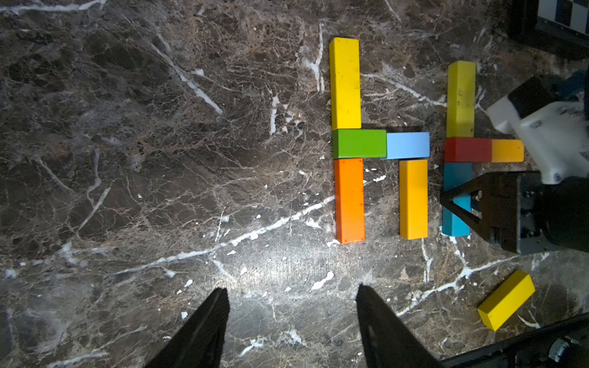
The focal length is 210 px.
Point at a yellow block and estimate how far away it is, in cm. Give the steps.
Pixel: (346, 83)
Opposite edges: (330, 83), (360, 82)
Size in the image = √((360 - 330)² + (83 - 82)²) = 30 px
Actual size ≈ 3.4 cm
Depth = focal length · actual size / size in the image = 210 · 3.4 / 30 = 23.8 cm
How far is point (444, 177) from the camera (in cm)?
27.5
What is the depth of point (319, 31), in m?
0.230
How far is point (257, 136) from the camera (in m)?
0.219
